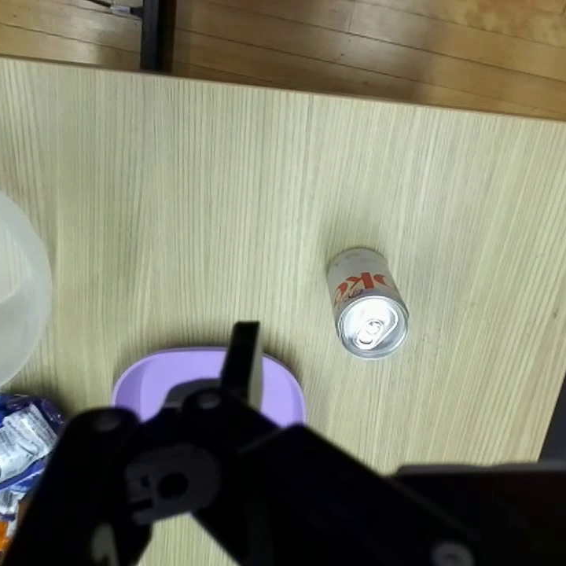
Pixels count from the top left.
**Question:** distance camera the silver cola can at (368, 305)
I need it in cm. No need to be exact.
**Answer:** About 42 centimetres

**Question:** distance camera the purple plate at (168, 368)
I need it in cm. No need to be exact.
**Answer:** About 56 centimetres

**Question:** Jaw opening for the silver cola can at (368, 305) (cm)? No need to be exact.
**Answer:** About 5 centimetres

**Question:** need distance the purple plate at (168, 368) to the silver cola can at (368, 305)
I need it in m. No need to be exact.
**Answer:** About 0.24 metres

